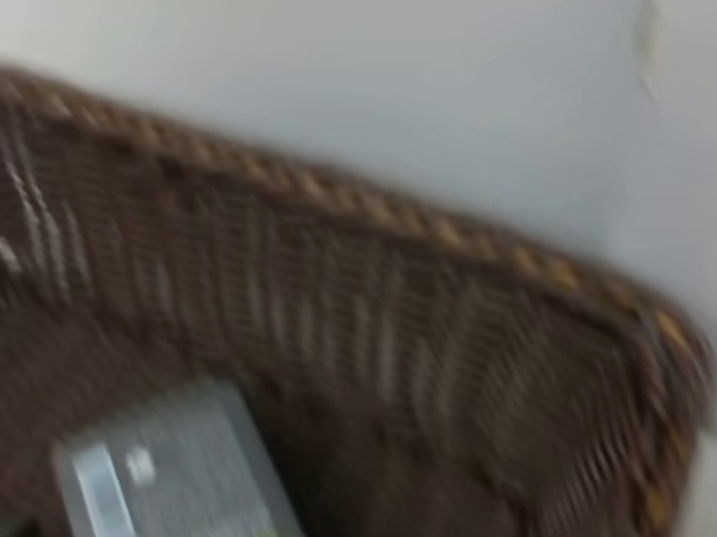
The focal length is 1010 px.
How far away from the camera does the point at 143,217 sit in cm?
40.5

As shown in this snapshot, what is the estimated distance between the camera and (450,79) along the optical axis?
356 millimetres

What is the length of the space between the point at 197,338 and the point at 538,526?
171mm

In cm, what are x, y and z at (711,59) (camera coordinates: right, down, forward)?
(9.9, -5.8, 28.5)

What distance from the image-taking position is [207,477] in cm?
35.7

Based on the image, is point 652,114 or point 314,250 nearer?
point 652,114

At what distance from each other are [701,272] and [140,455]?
8.17 inches

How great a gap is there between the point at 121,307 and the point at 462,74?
201 mm

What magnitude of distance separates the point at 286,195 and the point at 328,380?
0.337 feet

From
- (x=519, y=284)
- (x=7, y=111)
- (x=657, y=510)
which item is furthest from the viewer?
(x=7, y=111)

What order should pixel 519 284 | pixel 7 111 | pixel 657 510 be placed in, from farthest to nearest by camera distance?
1. pixel 7 111
2. pixel 519 284
3. pixel 657 510

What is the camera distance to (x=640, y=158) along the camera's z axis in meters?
0.33

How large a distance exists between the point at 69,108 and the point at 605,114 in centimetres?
19.7

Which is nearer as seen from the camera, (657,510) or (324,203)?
(657,510)

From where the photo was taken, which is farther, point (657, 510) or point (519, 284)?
point (519, 284)

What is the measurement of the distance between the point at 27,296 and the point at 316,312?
170 mm

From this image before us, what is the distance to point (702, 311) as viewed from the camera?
358 mm

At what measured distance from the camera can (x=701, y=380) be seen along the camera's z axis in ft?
0.99

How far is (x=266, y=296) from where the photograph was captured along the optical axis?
0.40m

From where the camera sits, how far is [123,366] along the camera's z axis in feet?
1.50

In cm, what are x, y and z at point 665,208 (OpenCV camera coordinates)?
(10.2, -2.0, 33.6)

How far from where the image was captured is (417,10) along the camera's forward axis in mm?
341

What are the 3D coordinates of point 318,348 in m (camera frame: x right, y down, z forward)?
(-0.016, 0.032, 0.408)
